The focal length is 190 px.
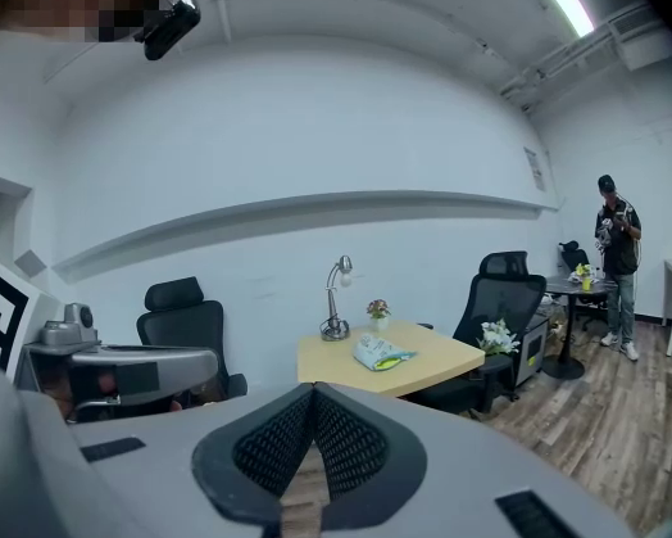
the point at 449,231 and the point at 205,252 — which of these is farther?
the point at 449,231

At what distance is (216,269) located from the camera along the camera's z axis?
3.414 ft

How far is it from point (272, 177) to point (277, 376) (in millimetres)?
1224

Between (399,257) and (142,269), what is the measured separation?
174.4 centimetres

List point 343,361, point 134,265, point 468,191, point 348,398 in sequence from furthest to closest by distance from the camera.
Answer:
point 468,191 > point 134,265 > point 343,361 > point 348,398

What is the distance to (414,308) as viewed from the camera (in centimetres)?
136.1

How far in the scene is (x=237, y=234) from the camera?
108.1cm

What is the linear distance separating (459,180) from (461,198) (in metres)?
0.165

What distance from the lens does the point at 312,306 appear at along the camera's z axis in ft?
3.876

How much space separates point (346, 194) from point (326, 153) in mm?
278

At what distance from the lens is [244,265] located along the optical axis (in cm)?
108.6

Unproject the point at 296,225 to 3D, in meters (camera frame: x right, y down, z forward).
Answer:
(-0.239, -0.273, 1.174)

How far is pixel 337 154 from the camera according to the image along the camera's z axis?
1100 millimetres

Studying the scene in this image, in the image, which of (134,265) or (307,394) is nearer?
(307,394)

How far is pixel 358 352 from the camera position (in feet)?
2.142

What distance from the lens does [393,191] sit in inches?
47.69

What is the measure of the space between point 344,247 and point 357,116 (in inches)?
35.77

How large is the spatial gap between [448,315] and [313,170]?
4.722ft

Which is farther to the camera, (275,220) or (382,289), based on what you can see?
(382,289)

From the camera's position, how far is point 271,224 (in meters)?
1.134

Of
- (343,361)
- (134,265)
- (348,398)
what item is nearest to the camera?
(348,398)

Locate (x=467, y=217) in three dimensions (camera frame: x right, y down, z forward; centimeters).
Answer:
(114.7, -45.7, 153.5)

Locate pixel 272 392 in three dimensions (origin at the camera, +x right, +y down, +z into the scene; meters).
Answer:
(-0.032, 0.065, 0.086)
